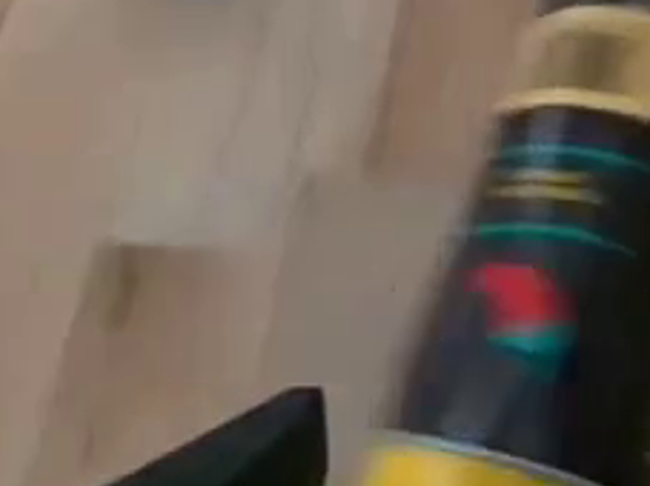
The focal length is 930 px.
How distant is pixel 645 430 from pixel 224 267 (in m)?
0.106

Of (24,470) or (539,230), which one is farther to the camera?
(24,470)

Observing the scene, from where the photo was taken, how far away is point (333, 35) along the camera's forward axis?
0.229m

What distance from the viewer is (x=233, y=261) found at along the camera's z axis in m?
0.211

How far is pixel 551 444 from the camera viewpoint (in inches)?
5.10

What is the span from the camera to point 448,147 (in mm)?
209

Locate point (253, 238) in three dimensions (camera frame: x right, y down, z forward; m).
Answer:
(-0.015, -0.001, 0.212)

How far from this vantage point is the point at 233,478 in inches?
3.23

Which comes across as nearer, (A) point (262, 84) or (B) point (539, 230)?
(B) point (539, 230)

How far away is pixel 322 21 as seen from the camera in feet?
0.761

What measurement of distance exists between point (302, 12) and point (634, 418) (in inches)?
5.53

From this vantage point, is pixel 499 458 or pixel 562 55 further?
pixel 562 55

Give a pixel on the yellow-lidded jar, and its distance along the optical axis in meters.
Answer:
(556, 258), 0.139 meters

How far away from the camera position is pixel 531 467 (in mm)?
128

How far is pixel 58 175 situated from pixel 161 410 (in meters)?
0.066

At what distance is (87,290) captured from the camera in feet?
0.714

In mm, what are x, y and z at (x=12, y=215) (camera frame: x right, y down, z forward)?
(-71, -6, 231)

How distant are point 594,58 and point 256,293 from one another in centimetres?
9.1
